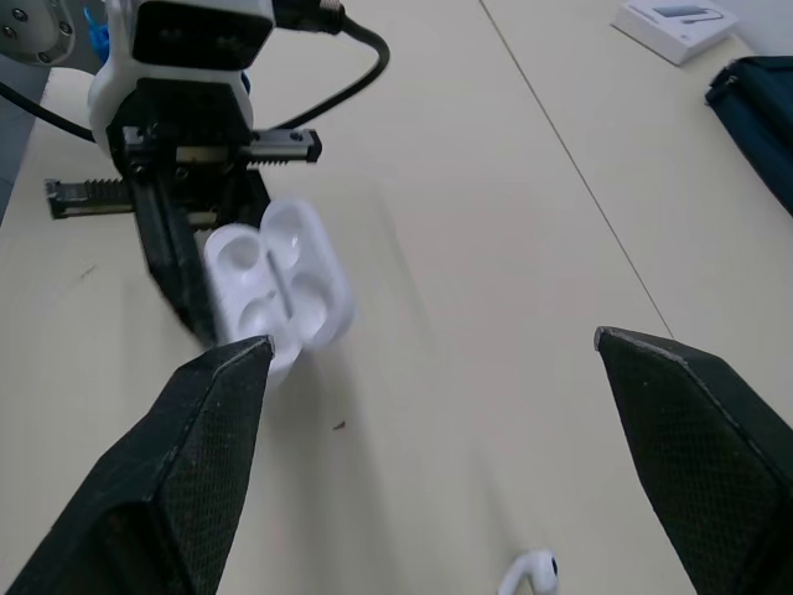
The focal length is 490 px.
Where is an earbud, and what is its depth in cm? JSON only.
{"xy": [525, 573], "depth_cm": 21.8}
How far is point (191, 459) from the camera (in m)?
0.07
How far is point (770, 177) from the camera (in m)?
0.45
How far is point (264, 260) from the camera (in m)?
0.17
